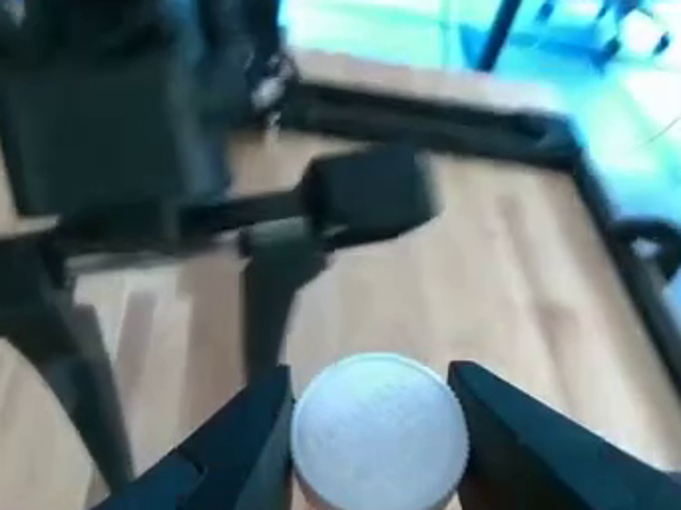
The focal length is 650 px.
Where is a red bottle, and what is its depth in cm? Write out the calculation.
Pixel: (375, 459)
Edges: (295, 477), (460, 477)
Span in pixels = 460 − 295 = 165 px
Physical span ≈ 2.3 cm
Depth = focal length × physical span / span in pixels = 650 × 2.3 / 165 = 9.1 cm
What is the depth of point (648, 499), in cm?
6.2
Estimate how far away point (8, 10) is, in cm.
53.0
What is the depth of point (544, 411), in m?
0.085
